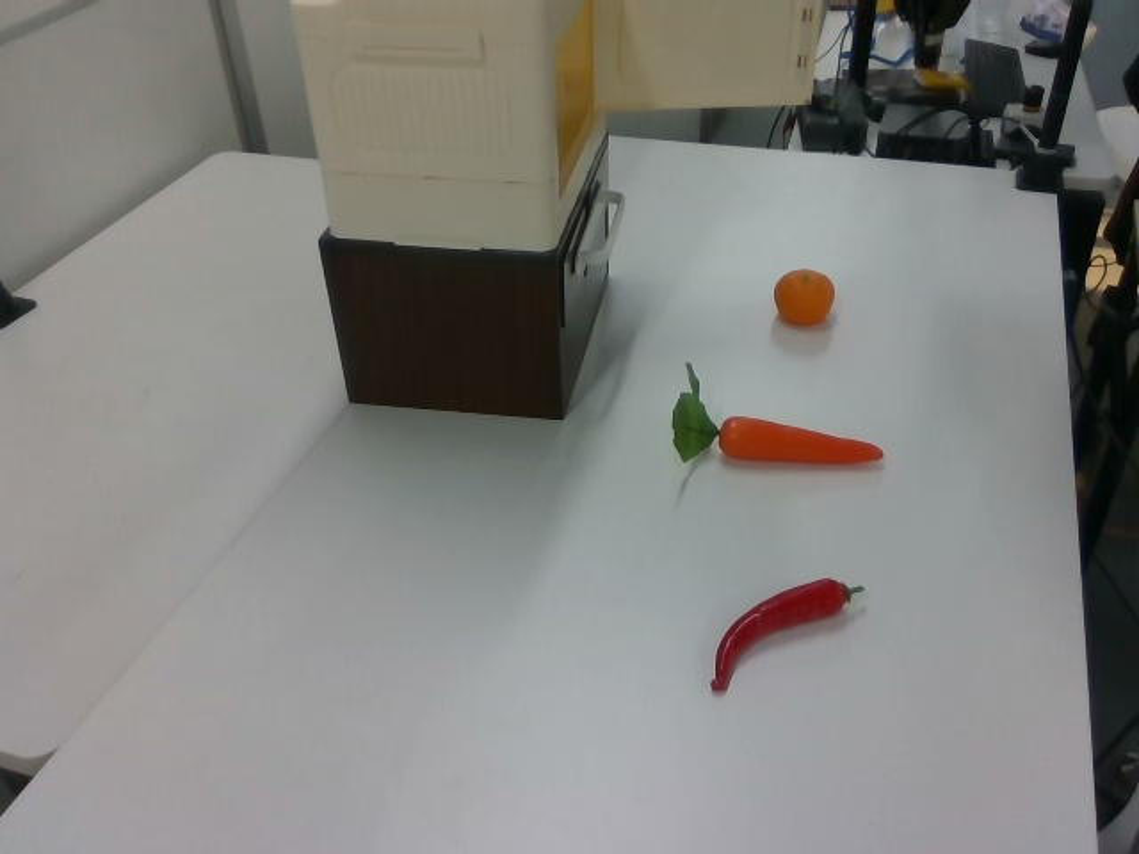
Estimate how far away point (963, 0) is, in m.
1.110
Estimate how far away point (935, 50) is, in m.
1.176
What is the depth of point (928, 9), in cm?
114.6
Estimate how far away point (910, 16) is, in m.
1.179
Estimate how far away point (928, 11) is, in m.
1.147
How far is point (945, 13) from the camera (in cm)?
111.9
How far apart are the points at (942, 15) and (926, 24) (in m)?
0.031
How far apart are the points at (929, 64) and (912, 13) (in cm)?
5.8
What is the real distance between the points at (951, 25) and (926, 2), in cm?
3.7
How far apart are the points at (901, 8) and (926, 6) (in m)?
0.050
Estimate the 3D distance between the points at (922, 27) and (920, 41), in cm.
1.7
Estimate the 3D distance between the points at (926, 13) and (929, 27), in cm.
1.5
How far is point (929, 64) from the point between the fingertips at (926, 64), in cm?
0.8
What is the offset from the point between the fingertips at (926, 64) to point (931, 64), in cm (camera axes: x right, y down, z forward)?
0.4, 0.2, -0.7
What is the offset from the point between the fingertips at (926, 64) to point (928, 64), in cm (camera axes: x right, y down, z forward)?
-0.1, 0.3, -0.8
